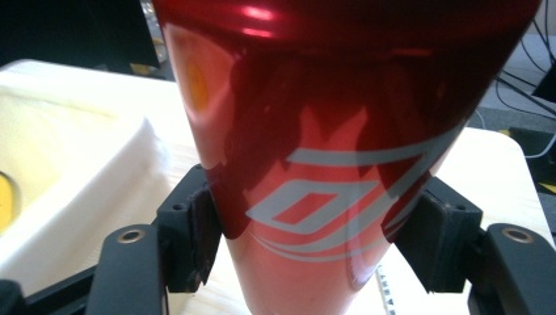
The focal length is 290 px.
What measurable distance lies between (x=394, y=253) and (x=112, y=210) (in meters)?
0.209

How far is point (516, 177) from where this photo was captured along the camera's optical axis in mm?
281

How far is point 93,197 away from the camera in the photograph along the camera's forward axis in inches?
4.35

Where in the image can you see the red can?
(341, 143)

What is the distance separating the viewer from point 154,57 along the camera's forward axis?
1.536 m

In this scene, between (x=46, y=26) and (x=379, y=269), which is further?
(x=46, y=26)

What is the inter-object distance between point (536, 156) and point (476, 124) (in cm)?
25.8

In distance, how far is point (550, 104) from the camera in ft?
4.415

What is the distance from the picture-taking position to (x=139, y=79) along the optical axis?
17.72 inches

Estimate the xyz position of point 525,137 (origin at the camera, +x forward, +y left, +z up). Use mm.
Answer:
(1186, -1039, 85)

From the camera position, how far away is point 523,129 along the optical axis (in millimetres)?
1222

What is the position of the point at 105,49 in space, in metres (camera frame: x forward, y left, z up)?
(1.374, 0.835, 0.525)

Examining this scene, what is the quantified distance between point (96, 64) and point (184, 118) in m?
1.330

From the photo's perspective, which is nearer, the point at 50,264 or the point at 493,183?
the point at 50,264

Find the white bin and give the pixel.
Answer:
(79,171)

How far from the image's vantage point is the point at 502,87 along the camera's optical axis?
4.778 ft

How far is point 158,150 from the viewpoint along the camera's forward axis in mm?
144

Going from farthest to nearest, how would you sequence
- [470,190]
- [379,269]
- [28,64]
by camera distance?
1. [28,64]
2. [470,190]
3. [379,269]

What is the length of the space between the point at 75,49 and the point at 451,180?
156.6 centimetres
